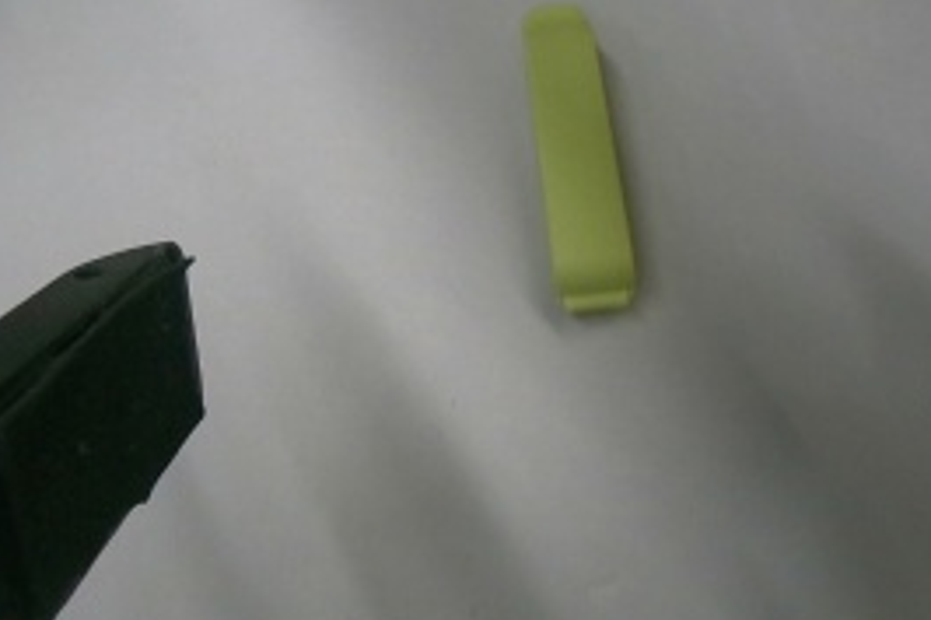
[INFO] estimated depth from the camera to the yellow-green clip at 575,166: 0.130 m
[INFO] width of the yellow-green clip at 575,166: 0.013 m
